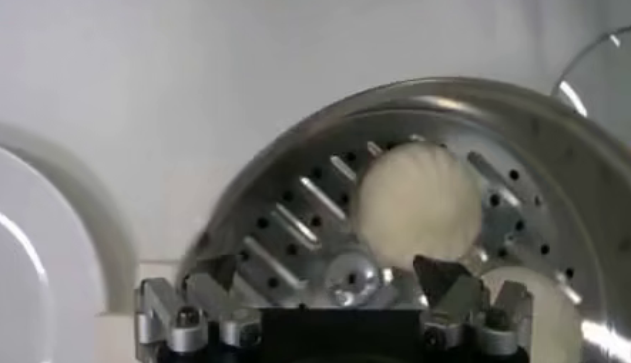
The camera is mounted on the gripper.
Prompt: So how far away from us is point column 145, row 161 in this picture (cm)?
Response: 42 centimetres

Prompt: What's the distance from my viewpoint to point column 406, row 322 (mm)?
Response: 162 millimetres

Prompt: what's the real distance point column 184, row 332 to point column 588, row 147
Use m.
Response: 0.23 metres

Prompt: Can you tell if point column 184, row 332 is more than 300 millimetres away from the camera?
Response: No

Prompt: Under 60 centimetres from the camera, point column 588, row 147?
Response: Yes

